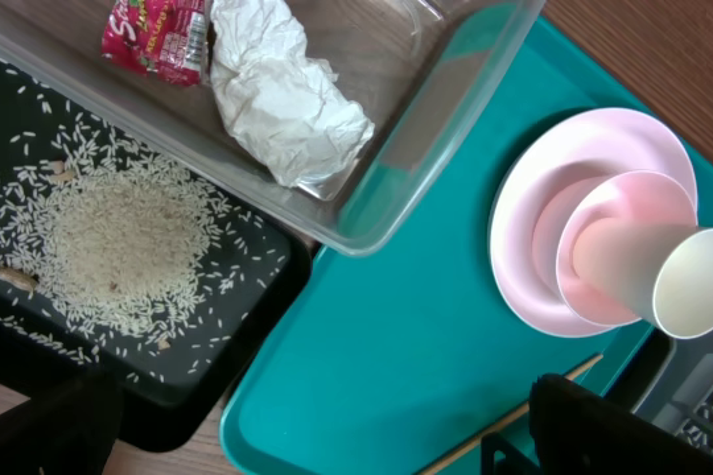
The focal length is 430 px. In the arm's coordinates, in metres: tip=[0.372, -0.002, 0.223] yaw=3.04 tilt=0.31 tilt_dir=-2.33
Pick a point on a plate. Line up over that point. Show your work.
Plate: pixel (611, 140)
Spot straight below the gripper: (266, 219)
Error right in the picture ≈ 0.265 m
Error up in the picture ≈ 0.061 m
Picture right, in the arm's axes = (cos(yaw), sin(yaw)) = (cos(3.04), sin(3.04)) = (-0.995, 0.101)
Picture up, in the arm's axes = (-sin(yaw), cos(yaw)) = (-0.101, -0.995)
Move = error right * picture right + error up * picture up = 0.265 * (-0.995, 0.101) + 0.061 * (-0.101, -0.995) = (-0.270, -0.034) m
New position = tip + move = (0.372, -0.002) + (-0.270, -0.034) = (0.102, -0.036) m
Distance to move = sqrt((-0.270)^2 + (-0.034)^2) = 0.272 m
Lined up already (within 0.02 m)? 0.272 >= 0.02, so no
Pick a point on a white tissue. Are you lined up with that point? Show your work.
White tissue: pixel (304, 129)
Spot straight below the gripper: (266, 219)
Error right in the picture ≈ 0.021 m
Error up in the picture ≈ 0.062 m
Picture right, in the arm's axes = (cos(yaw), sin(yaw)) = (cos(3.04), sin(3.04)) = (-0.995, 0.101)
Picture up, in the arm's axes = (-sin(yaw), cos(yaw)) = (-0.101, -0.995)
Move = error right * picture right + error up * picture up = 0.021 * (-0.995, 0.101) + 0.062 * (-0.101, -0.995) = (-0.027, -0.060) m
New position = tip + move = (0.372, -0.002) + (-0.027, -0.060) = (0.345, -0.062) m
Distance to move = sqrt((-0.027)^2 + (-0.060)^2) = 0.066 m
Lined up (within 0.02 m)? 0.066 >= 0.02, so no
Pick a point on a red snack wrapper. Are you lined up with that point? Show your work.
Red snack wrapper: pixel (155, 34)
Spot straight below the gripper: (266, 219)
Error right in the picture ≈ -0.066 m
Error up in the picture ≈ 0.118 m
Picture right, in the arm's axes = (cos(yaw), sin(yaw)) = (cos(3.04), sin(3.04)) = (-0.995, 0.101)
Picture up, in the arm's axes = (-sin(yaw), cos(yaw)) = (-0.101, -0.995)
Move = error right * picture right + error up * picture up = -0.066 * (-0.995, 0.101) + 0.118 * (-0.101, -0.995) = (0.054, -0.124) m
New position = tip + move = (0.372, -0.002) + (0.054, -0.124) = (0.426, -0.126) m
Distance to move = sqrt(0.054^2 + (-0.124)^2) = 0.135 m
Lined up (within 0.02 m)? 0.135 >= 0.02, so no
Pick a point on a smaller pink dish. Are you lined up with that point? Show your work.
Smaller pink dish: pixel (641, 197)
Spot straight below the gripper: (266, 219)
Error right in the picture ≈ 0.289 m
Error up in the picture ≈ 0.018 m
Picture right, in the arm's axes = (cos(yaw), sin(yaw)) = (cos(3.04), sin(3.04)) = (-0.995, 0.101)
Picture up, in the arm's axes = (-sin(yaw), cos(yaw)) = (-0.101, -0.995)
Move = error right * picture right + error up * picture up = 0.289 * (-0.995, 0.101) + 0.018 * (-0.101, -0.995) = (-0.289, 0.011) m
New position = tip + move = (0.372, -0.002) + (-0.289, 0.011) = (0.083, 0.009) m
Distance to move = sqrt((-0.289)^2 + 0.011^2) = 0.289 m
Lined up (within 0.02 m)? 0.289 >= 0.02, so no
